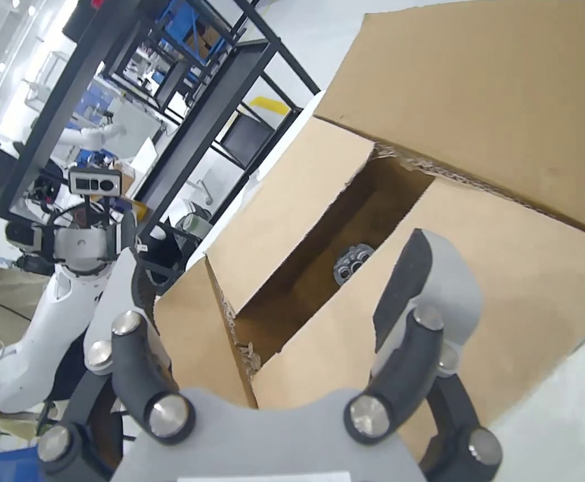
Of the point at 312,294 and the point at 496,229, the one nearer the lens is the point at 496,229.
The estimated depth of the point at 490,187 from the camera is 15.9 centimeters.
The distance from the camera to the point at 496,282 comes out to 14.2 centimeters.
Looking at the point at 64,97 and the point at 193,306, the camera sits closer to the point at 193,306.
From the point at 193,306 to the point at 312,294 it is 16.9 centimeters.
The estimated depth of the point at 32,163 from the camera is 57.0 centimeters.
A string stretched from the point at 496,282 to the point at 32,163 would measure 85.6 centimeters.
